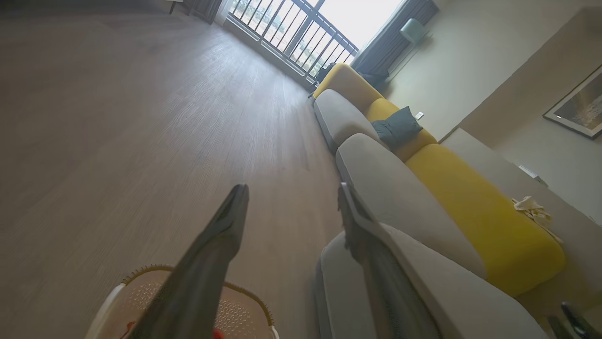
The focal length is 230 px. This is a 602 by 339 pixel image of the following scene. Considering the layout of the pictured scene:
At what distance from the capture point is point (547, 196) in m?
1.233

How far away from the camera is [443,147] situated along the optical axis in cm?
172.9

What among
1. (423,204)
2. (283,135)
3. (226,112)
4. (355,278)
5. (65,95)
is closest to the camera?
(355,278)

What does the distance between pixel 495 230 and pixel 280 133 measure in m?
1.349

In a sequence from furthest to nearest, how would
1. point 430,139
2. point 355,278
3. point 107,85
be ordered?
point 430,139 → point 107,85 → point 355,278

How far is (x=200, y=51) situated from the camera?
5.912 ft

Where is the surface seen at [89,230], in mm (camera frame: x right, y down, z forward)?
(-483, 157, 510)

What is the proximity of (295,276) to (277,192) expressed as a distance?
389mm

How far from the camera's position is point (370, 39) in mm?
3270

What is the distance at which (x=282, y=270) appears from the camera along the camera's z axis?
30.38 inches

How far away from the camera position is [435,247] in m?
0.923

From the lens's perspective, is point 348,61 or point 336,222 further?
point 348,61

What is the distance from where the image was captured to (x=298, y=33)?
3238 millimetres

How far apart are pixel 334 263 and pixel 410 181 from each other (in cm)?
87.7

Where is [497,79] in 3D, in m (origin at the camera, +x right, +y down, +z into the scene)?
(1.699, -0.715, 1.905)

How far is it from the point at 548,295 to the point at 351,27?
3.447m

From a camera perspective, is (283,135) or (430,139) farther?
(430,139)

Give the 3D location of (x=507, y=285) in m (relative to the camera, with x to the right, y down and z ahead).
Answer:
(1.006, 0.593, 1.060)

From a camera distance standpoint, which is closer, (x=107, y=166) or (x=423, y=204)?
(x=107, y=166)

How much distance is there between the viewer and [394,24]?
3116mm

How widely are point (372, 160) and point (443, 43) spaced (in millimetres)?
2263

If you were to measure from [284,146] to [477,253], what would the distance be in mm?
1202

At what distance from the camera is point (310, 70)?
3490 millimetres
